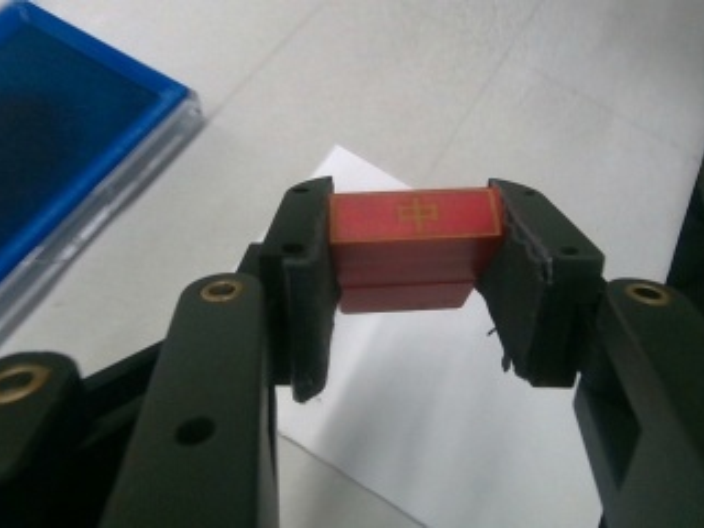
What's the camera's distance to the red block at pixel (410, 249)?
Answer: 0.084 m.
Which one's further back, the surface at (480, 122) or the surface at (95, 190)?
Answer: The surface at (480, 122).
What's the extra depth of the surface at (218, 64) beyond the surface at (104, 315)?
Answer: 0.049 m.
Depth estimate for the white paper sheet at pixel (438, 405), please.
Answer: 0.163 m.
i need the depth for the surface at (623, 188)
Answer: 0.209 m.
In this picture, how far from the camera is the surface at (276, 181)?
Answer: 0.195 m.
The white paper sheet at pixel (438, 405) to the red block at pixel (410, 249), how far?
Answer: 0.097 m.
